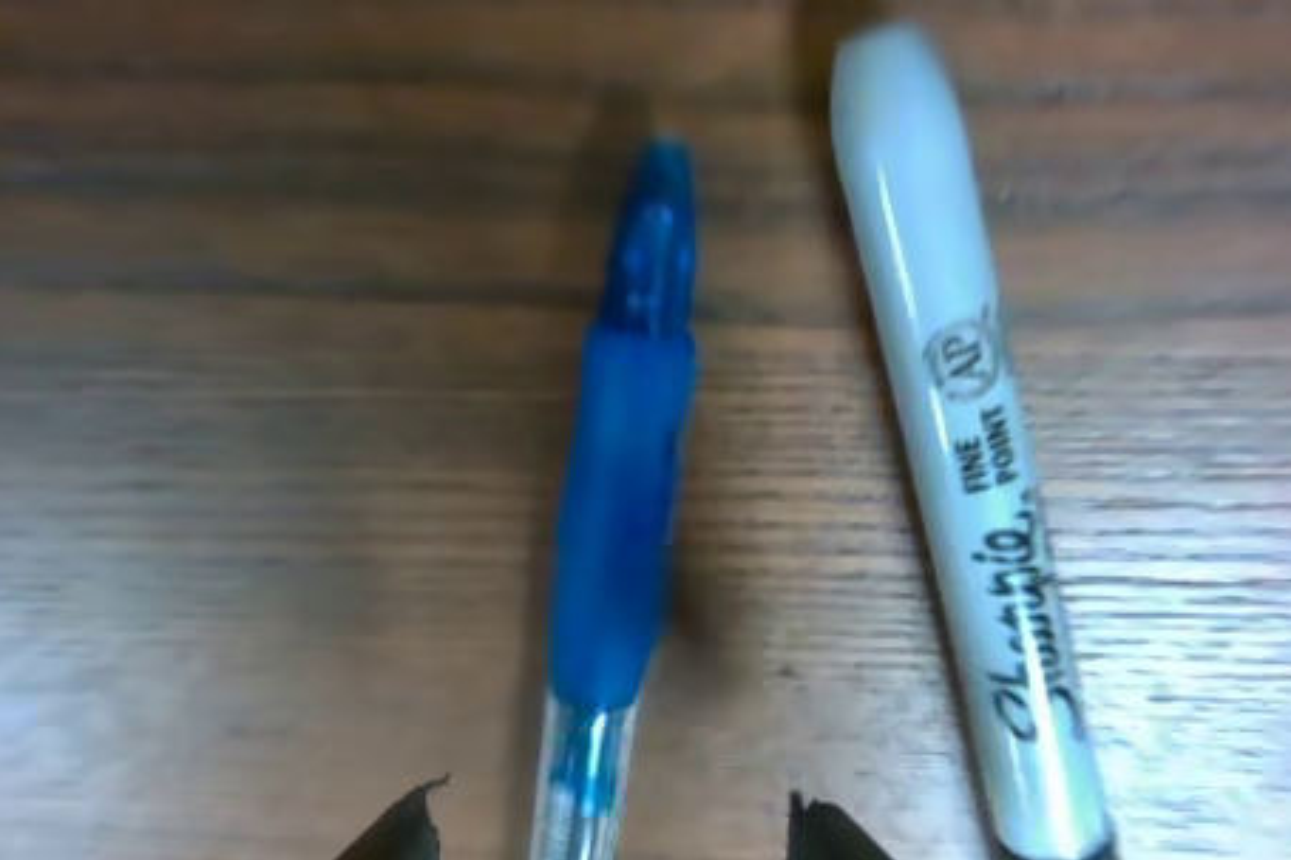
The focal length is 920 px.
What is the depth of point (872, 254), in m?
0.083
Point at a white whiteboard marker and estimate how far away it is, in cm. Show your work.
Location: (895, 114)
Edge pixels: (927, 541), (1043, 515)
Size in the image = sqrt((1043 - 927)**2 + (541 - 515)**2) = 119 px
Real size ~ 1.1 cm
Distance = focal length * real size / size in the image = 920 * 1.1 / 119 = 8.5 cm
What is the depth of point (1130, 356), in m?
0.093
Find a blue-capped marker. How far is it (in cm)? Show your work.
Location: (617, 512)
Edge pixels: (554, 576), (664, 589)
Size in the image = sqrt((664 - 554)**2 + (589 - 576)**2) = 111 px
Real size ~ 1.2 cm
Distance = focal length * real size / size in the image = 920 * 1.2 / 111 = 9.9 cm
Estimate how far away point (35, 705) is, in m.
0.123
